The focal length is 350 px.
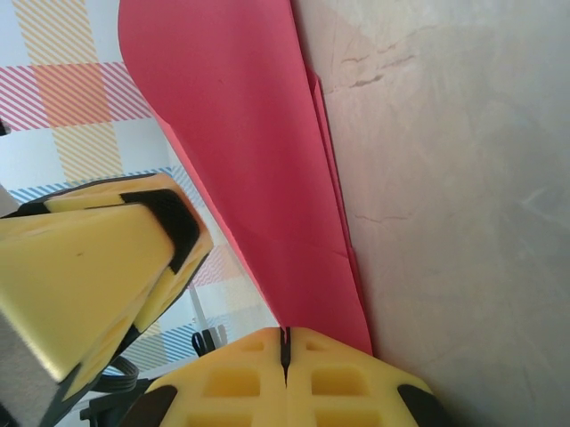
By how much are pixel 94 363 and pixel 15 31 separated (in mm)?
574

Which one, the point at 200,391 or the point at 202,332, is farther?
the point at 202,332

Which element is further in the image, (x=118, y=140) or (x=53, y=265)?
(x=118, y=140)

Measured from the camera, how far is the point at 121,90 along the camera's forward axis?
1.779 feet

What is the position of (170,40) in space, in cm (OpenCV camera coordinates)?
(-2.8, -4.5, 9.0)

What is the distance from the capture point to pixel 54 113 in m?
0.522

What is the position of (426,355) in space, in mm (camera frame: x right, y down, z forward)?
(27, 26, 65)

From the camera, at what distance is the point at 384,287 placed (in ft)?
0.240

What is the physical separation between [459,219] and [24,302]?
0.085m

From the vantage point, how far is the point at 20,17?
471 mm

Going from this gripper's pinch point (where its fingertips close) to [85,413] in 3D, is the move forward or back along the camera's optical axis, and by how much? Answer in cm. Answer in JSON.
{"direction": "forward", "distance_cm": 27.4}

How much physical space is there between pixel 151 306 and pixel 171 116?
0.066 metres

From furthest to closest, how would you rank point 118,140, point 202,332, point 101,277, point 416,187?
point 118,140
point 202,332
point 101,277
point 416,187

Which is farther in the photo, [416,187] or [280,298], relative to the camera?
[280,298]

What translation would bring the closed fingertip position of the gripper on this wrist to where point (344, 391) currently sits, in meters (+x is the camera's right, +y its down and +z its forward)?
(0.011, 0.001, -0.022)

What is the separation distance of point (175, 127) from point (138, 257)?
3.5cm

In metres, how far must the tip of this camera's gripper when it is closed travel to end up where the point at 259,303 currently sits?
0.086

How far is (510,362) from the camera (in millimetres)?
48

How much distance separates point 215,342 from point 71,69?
44.5cm

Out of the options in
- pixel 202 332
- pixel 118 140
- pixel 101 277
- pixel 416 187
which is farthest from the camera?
pixel 118 140

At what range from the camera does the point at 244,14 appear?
0.083 meters

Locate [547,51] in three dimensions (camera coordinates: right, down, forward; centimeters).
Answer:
(2.8, -1.7, 3.6)

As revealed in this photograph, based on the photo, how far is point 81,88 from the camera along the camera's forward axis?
0.523 m

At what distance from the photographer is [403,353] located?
7.1 cm

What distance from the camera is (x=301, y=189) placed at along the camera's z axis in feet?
0.266

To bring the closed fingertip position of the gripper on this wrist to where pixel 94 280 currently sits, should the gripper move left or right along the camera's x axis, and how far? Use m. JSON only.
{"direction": "left", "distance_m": 0.043}

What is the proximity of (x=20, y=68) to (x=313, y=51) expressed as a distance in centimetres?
58.1
